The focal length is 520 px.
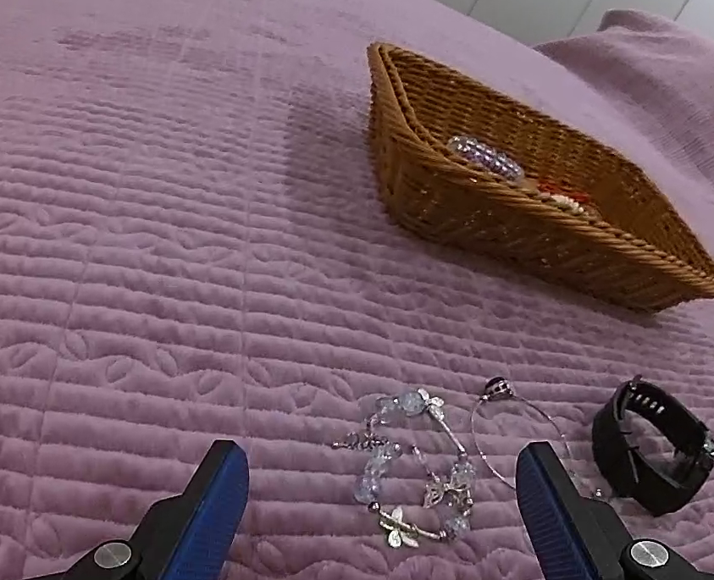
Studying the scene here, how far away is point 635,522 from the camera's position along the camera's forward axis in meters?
0.20

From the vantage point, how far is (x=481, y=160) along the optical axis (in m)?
0.34

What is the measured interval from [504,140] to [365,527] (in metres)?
0.35

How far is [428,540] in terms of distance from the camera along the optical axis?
0.517ft

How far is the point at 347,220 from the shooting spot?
279mm

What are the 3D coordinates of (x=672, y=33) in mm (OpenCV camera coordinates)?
(981, -833, 1292)

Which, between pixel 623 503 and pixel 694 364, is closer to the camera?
pixel 623 503

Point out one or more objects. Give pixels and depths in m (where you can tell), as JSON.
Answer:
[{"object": "beaded crystal bracelet", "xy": [410, 469]}, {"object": "clear bead bracelet", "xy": [486, 156]}, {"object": "quilted bedspread", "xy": [58, 285], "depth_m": 0.171}, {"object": "thin wire bangle", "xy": [511, 425]}, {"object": "wicker basket", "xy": [567, 234], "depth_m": 0.269}, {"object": "black watch", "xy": [651, 442]}]

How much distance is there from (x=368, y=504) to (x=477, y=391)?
0.09 m

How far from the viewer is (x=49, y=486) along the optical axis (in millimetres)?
120

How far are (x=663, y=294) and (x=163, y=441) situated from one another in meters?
0.33

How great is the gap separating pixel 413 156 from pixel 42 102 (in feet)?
0.70

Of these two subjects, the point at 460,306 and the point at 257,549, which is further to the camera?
the point at 460,306

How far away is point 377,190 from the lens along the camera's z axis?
0.32 metres

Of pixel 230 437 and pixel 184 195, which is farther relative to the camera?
pixel 184 195

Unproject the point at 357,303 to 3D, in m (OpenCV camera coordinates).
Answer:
(0.000, 0.006, 0.232)

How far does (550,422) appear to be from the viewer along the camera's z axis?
228 mm

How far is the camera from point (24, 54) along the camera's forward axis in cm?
28.1
